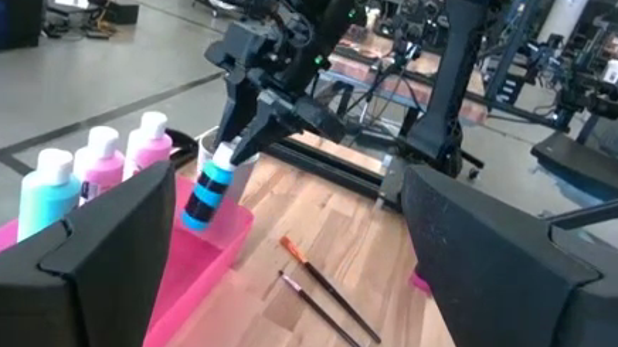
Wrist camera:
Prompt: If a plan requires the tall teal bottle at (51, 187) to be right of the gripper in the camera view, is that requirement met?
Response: No

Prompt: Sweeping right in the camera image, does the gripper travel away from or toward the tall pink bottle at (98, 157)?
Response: Away from

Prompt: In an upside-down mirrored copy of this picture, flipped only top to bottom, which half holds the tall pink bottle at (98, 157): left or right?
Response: Left

